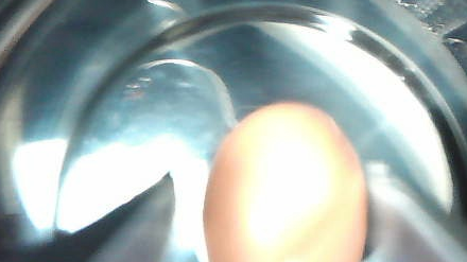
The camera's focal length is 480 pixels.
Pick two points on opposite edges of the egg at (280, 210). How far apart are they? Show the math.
Real span ≈ 3.8 cm
Edges: (203, 216), (367, 205)
Span in pixels = √((367 − 203)² + (216 − 205)²) = 164 px
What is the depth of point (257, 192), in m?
0.102
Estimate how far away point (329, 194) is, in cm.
10.4
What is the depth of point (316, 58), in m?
0.174
